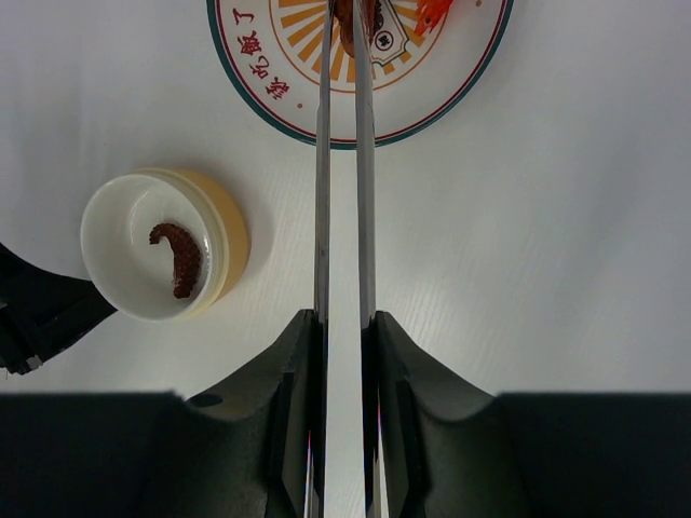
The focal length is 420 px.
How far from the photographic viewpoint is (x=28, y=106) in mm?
357

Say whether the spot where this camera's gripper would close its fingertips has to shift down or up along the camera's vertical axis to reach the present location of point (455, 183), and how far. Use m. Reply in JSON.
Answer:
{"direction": "up", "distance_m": 0.076}

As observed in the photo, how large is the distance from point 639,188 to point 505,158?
8.7 cm

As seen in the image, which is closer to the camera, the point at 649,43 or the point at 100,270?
the point at 649,43

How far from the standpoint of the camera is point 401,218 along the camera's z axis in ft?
1.022

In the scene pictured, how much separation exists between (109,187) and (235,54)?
128mm

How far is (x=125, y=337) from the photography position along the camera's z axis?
0.391 meters

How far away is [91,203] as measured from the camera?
29.8 cm

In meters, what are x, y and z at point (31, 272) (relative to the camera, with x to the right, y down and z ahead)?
(-0.223, 0.006, 0.293)

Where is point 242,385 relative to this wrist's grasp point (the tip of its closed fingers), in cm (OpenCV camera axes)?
(-1.9, 0.4, -6.8)

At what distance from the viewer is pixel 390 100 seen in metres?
0.288

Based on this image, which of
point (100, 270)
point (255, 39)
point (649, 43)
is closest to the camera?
point (649, 43)

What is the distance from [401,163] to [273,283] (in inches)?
5.47

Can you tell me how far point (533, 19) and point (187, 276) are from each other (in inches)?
11.83

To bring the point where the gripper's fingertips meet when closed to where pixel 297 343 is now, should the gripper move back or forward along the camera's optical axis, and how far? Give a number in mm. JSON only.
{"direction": "back", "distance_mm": 42}

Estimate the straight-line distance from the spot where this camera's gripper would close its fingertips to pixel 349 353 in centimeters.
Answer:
20.3

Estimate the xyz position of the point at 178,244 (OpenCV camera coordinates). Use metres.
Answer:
(-0.133, -0.015, 0.328)

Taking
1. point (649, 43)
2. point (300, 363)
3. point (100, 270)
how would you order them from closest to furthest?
point (300, 363) < point (649, 43) < point (100, 270)

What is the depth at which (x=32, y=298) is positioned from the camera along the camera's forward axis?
0.295 m

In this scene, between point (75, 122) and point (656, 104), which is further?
point (75, 122)

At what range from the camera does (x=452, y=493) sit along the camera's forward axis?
0.173 feet

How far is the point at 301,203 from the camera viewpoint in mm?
325

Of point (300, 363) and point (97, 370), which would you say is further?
point (97, 370)

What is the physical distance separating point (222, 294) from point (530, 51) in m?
0.275

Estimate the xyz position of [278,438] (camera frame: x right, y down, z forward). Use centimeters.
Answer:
(-1.2, 2.9, 6.9)

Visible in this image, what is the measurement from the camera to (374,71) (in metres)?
0.287
